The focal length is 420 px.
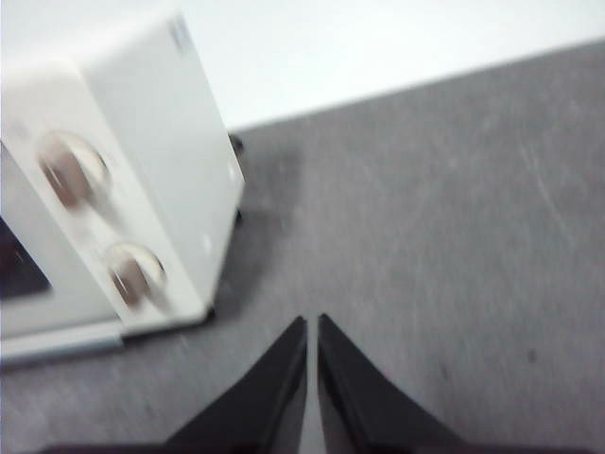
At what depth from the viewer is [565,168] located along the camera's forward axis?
40.1cm

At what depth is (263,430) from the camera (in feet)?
0.225

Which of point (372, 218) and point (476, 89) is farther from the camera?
point (476, 89)

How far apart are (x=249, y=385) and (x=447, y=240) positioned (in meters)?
0.301

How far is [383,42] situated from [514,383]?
0.566 meters

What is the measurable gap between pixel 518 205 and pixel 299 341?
1.080 ft

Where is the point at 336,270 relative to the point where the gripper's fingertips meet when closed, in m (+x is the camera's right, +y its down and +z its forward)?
(0.021, 0.008, 0.233)

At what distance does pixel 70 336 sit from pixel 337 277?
21.0 cm

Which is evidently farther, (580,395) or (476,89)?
(476,89)

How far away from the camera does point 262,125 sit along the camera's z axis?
0.719m

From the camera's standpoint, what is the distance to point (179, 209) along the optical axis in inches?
11.40

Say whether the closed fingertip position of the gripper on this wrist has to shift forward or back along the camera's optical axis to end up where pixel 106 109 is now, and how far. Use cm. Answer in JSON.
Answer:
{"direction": "forward", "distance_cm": 10.7}

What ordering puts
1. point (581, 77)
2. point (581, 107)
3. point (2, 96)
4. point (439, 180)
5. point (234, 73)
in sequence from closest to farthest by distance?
point (2, 96), point (439, 180), point (581, 107), point (581, 77), point (234, 73)

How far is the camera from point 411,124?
572 mm

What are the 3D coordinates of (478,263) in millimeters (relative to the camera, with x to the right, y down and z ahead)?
(128, 29, 324)

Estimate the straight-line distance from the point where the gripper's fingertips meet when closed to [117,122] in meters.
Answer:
0.178

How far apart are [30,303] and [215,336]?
134mm

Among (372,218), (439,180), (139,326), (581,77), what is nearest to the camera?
(139,326)

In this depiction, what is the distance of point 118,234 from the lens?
0.888 feet

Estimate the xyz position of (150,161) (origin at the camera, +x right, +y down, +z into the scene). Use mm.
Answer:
(-98, -40, 264)

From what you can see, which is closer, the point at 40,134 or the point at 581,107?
the point at 40,134

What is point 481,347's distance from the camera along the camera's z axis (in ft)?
0.863

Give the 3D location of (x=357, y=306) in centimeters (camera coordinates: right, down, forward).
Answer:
(3.6, 6.1, 31.7)

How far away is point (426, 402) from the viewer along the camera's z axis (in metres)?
0.242

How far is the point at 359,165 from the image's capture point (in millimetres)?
508

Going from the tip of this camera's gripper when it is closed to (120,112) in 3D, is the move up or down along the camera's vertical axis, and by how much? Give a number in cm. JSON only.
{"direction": "up", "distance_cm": 9.4}
